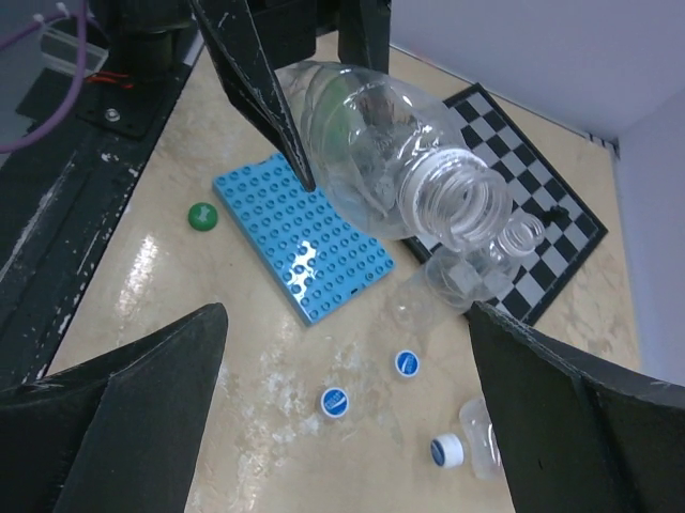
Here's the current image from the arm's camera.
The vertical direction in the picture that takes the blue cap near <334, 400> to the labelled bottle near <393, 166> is up.
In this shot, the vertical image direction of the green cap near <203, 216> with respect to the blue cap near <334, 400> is up.
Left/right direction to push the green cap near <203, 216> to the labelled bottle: right.
